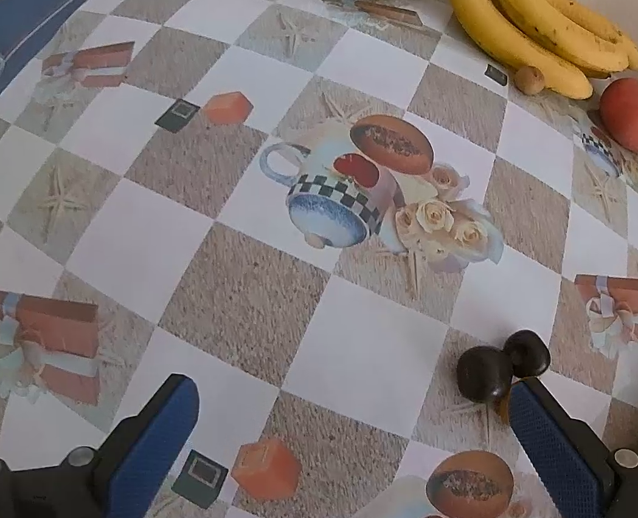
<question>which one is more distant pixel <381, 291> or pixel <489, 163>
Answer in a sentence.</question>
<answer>Pixel <489, 163> is deeper.</answer>
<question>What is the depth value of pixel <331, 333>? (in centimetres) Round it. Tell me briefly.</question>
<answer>Roughly 17 cm from the viewpoint.</answer>
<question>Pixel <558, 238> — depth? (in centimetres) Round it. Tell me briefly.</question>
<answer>21 cm, roughly.</answer>
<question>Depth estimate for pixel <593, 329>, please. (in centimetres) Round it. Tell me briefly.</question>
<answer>Estimated at 19 cm.</answer>
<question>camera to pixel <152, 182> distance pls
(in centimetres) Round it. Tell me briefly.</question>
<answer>Close to 19 cm.</answer>
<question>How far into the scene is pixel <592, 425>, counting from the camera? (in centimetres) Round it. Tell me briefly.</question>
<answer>Estimated at 17 cm.</answer>
